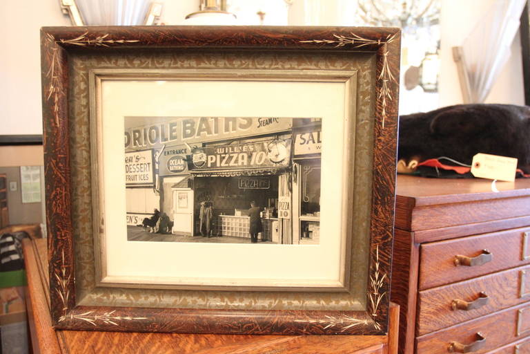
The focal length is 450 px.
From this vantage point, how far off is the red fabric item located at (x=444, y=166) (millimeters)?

approx. 1132 mm

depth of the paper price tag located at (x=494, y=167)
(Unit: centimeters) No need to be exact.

approx. 109 cm

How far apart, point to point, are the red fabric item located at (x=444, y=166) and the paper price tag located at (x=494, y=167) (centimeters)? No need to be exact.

approx. 11 cm

